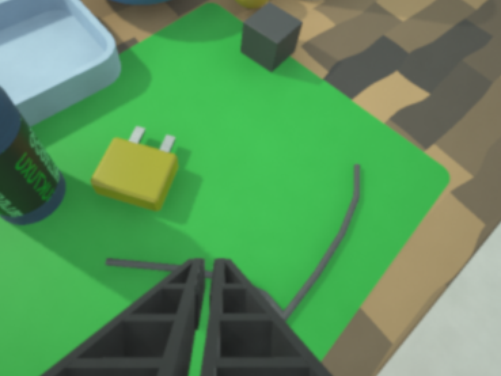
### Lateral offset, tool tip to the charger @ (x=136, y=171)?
Left: 2.1 in

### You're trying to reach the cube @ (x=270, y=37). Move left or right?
Right

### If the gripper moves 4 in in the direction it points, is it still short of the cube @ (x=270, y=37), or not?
Yes

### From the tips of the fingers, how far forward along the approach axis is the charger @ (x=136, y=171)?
4.1 in

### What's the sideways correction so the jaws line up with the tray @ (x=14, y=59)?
Left: 6.4 in

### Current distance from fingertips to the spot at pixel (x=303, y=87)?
8.0 in

